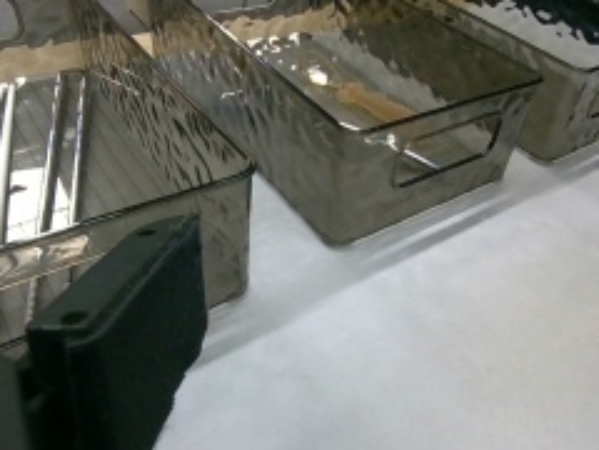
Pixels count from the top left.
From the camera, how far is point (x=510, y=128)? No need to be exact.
13 inches
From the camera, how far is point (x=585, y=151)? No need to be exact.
16 inches
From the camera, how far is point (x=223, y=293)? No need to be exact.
10 inches
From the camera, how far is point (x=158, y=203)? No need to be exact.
8 inches
